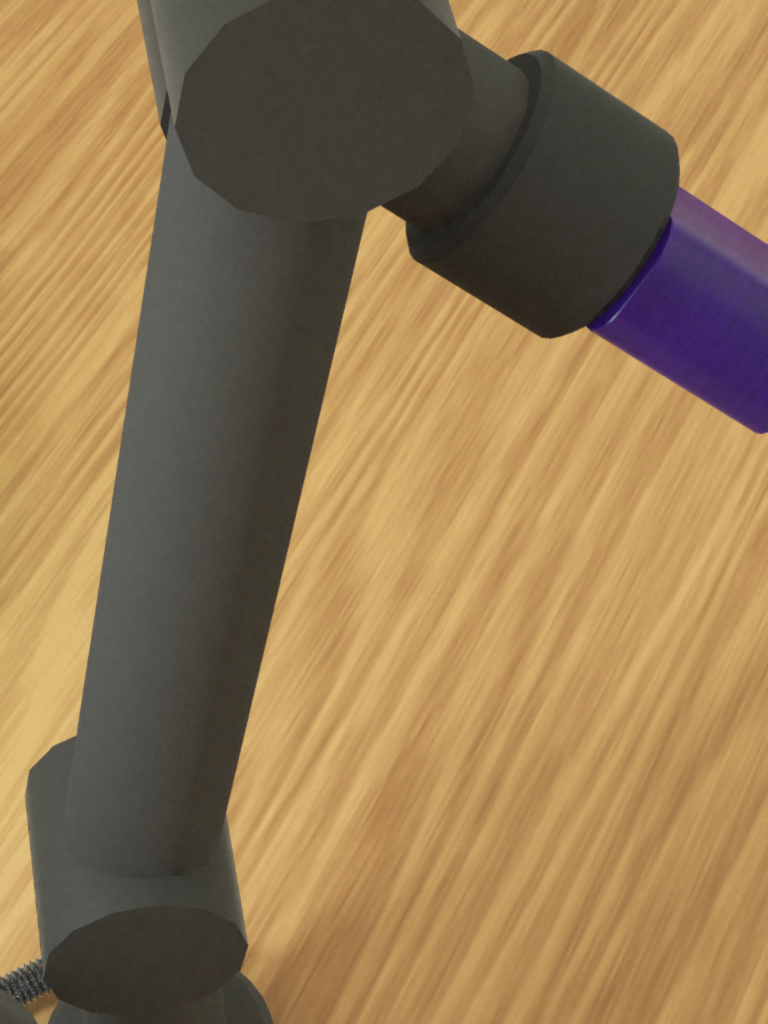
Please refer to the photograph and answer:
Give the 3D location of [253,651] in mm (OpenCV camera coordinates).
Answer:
(-40, 42, 735)

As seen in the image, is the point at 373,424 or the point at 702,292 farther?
the point at 373,424

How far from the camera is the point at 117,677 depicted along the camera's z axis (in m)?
0.738

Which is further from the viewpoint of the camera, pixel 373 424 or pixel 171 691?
pixel 373 424

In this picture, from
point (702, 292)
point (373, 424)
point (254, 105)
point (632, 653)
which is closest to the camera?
point (254, 105)

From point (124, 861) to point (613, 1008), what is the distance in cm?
27.7

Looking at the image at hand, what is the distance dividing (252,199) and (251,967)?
19.83 inches

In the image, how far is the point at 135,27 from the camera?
1.410m

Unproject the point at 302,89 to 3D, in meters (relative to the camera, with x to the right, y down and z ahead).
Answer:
(-0.019, -0.096, 0.552)

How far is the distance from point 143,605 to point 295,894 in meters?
0.346

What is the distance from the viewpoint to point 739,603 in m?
1.130

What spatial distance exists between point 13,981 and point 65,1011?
0.114ft

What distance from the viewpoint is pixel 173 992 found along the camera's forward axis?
2.759 feet

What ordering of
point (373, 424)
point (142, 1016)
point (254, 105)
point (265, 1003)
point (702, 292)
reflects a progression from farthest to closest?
1. point (373, 424)
2. point (265, 1003)
3. point (142, 1016)
4. point (702, 292)
5. point (254, 105)

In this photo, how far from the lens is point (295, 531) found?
115.8 cm

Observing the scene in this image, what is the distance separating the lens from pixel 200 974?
32.88 inches

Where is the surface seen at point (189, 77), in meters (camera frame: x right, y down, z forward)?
(-0.044, -0.097, 0.544)

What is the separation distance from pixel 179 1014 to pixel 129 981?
2.14 inches

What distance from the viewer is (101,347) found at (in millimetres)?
1239

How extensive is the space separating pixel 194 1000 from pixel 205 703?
15.7cm

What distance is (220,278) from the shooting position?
0.611 m

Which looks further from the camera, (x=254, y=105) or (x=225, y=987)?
(x=225, y=987)

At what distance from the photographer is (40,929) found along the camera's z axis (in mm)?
826
